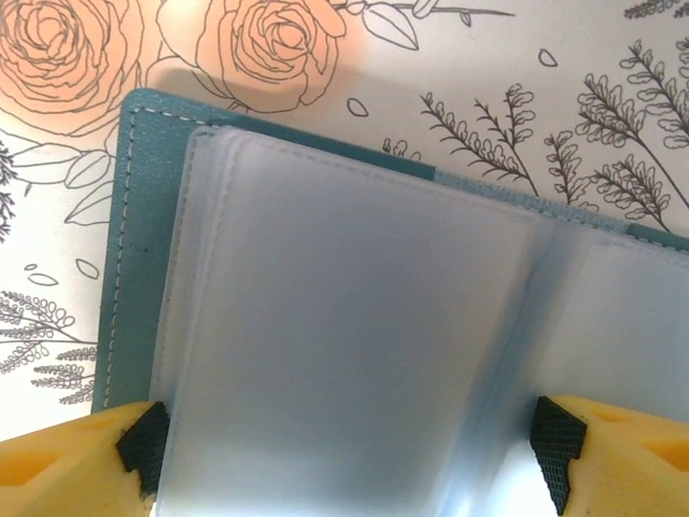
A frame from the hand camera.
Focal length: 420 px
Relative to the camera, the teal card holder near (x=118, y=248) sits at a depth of 85 mm.
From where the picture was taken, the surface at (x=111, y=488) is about 75 mm away.
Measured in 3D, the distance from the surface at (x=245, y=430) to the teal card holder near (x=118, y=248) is 45 mm.
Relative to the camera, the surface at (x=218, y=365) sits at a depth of 81 mm.
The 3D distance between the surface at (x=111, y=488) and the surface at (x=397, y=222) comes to 71 mm.
